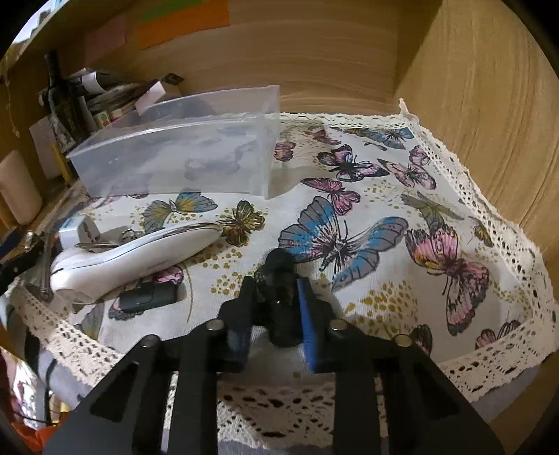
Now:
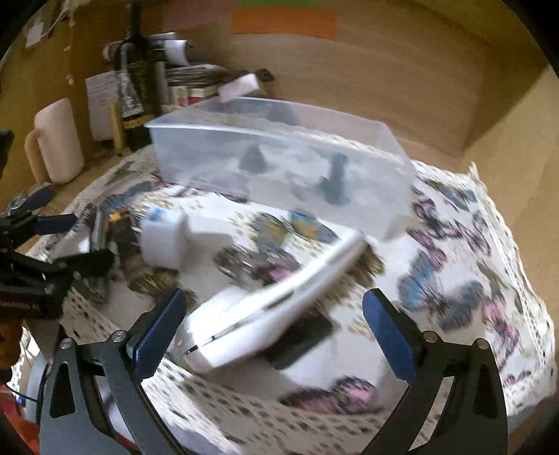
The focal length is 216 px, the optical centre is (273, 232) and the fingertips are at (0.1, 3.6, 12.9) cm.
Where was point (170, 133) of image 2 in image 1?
[88, 156]
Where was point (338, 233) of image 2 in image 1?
[217, 200]
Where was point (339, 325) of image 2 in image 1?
[197, 285]
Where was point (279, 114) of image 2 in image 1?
[191, 110]
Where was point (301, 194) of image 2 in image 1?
[193, 175]
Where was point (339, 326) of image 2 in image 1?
[198, 285]
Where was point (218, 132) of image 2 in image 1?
[120, 142]
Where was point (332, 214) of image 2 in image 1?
[222, 184]
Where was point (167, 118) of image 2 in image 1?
[85, 143]
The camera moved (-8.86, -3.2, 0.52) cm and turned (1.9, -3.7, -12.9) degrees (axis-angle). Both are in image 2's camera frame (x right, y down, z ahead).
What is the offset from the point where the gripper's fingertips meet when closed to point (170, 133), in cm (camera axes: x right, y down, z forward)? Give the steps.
In image 1: (88, 156)
Lens distortion: too large to triangulate
Estimated depth ≈ 17.6 cm
Right of the camera ≈ -10.0 cm
Down from the camera ≈ -9.5 cm
From the fingertips = (right, down, depth) - fingertips = (-10.0, -9.5, 17.6) - (0.1, 3.6, 12.9) = (-10.1, -13.1, 4.7) cm
If I closed now, would that point be between the fingertips? no
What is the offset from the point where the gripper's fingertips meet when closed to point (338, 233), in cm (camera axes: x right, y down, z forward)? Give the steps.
In image 1: (217, 200)
Lens distortion: small
Corrected for the turn = (217, 200) rotated by (-1.9, 3.7, 12.9) degrees = (239, 198)
Disparity in x = 239 - 338 = -99 px
Pixels from centre = 239 - 273 = -34 px
Depth = (focal length * move right - pixels from centre * move ahead) / disparity = (216 * (-8.86) - (-34) * 0.52) / (-99) = (-1913.76 - (-17.68)) / (-99) = -1896.08 / (-99) = 19.2 cm
Right of the camera ≈ 5.9 cm
Down from the camera ≈ 0.1 cm
From the fingertips = (right, down, depth) - fingertips = (5.9, 0.1, 19.2) - (0.1, 3.6, 12.9) = (5.8, -3.5, 6.3) cm
If I closed now, would that point be between the fingertips? no
